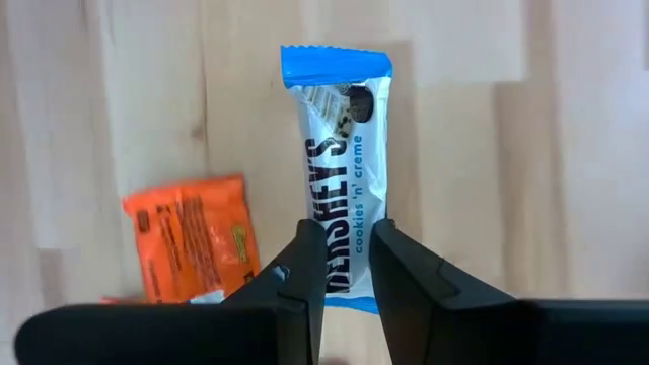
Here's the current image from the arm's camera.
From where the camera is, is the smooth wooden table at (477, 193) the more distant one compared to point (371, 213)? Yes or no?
yes
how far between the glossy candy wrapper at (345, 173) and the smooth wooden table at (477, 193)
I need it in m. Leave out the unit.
0.067
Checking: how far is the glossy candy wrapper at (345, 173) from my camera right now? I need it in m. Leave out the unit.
0.096
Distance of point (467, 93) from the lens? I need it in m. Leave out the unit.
0.131
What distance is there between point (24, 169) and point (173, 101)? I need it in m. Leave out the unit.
0.080
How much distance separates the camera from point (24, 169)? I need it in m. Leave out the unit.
0.151
